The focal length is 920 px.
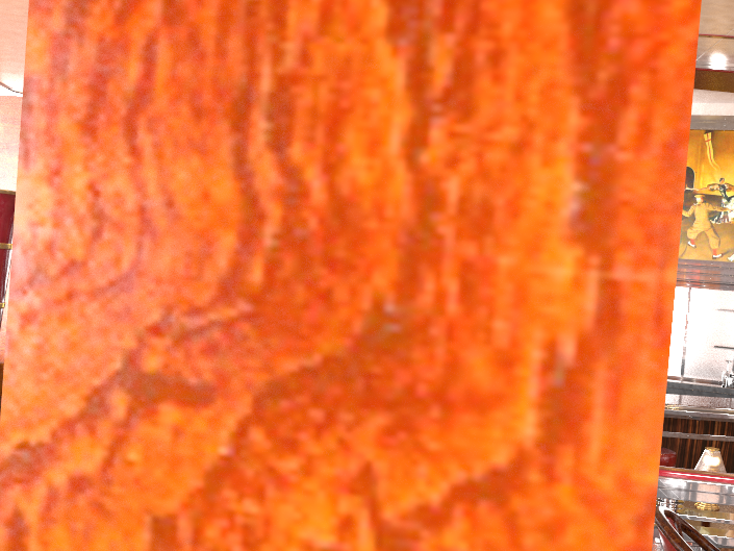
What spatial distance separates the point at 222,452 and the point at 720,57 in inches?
276

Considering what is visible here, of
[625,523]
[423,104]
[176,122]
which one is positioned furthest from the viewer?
[176,122]

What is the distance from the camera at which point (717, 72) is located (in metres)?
6.91

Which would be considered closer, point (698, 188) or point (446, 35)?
point (446, 35)

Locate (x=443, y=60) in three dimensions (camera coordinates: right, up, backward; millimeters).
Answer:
(36, 102, -443)

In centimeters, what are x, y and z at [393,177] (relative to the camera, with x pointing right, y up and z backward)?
(1, 5, -45)

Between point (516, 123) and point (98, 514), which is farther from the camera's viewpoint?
point (98, 514)

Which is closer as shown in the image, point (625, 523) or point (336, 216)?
point (625, 523)

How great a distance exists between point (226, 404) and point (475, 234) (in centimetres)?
15

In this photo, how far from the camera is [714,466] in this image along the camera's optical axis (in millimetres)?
3758

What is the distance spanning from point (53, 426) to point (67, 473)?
3cm

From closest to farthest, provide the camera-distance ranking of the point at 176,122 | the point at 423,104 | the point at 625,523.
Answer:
the point at 625,523 < the point at 423,104 < the point at 176,122

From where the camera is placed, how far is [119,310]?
482 mm

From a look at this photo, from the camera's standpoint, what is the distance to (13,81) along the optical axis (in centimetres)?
1044

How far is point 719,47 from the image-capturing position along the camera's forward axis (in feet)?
21.2

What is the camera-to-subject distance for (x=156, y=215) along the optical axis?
1.57 feet

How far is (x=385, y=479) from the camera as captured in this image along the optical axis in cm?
45

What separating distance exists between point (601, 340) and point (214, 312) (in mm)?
191

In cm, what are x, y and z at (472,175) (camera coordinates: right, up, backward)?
(5, 5, -44)

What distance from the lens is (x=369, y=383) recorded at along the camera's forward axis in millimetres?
449

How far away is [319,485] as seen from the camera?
45cm

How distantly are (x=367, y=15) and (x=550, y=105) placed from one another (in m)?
0.10

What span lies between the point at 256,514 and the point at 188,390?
0.07m
